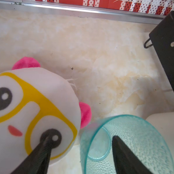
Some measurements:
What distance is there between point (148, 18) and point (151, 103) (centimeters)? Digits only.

25.4

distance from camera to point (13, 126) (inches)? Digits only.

3.1

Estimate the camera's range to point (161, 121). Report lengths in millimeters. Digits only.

159

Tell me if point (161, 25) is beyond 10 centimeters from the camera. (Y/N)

Y.

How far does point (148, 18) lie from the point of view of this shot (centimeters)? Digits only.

30.9

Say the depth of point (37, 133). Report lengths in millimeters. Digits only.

86

